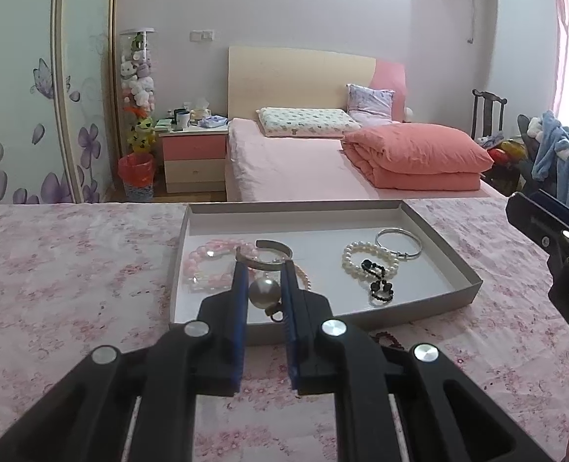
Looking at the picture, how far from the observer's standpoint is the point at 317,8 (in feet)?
6.017

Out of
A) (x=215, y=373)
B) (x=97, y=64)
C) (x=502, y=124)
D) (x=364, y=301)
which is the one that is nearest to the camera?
(x=215, y=373)

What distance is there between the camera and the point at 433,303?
10.71 inches

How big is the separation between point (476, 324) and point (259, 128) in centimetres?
188.4

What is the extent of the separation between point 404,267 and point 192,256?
0.846ft

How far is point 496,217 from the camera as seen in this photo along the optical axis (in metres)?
0.499

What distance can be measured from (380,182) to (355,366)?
4.383 feet

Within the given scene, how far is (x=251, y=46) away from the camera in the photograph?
6.144 ft

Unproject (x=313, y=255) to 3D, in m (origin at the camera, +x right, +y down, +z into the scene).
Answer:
(0.035, 0.030, 0.371)

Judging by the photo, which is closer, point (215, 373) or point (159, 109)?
point (215, 373)

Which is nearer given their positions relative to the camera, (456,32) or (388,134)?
(388,134)

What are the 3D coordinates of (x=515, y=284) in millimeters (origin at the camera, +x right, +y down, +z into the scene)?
(325, 86, 330)

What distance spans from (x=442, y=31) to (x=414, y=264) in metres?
2.862

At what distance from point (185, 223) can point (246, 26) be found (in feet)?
6.783

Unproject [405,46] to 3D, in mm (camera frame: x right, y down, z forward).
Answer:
(1093, -1554, 2114)

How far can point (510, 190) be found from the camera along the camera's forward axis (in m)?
2.049

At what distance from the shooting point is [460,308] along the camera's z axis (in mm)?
300

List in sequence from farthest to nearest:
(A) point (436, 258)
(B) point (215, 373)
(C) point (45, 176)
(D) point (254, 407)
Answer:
(C) point (45, 176)
(A) point (436, 258)
(D) point (254, 407)
(B) point (215, 373)

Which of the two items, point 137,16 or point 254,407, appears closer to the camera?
point 254,407

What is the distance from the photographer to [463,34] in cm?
212.0

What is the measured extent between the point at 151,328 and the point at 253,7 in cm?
226.8

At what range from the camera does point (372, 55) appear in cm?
211.1

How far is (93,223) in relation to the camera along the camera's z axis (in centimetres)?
38.3
